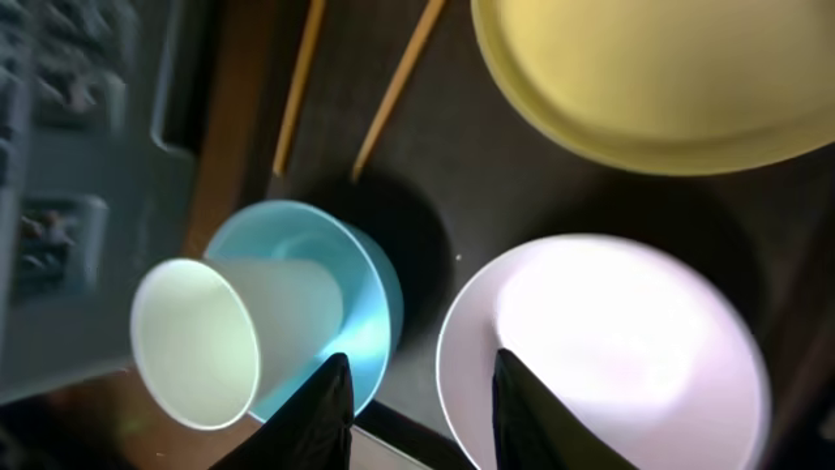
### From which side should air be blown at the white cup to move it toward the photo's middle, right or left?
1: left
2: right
1

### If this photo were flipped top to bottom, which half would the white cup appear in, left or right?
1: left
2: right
1

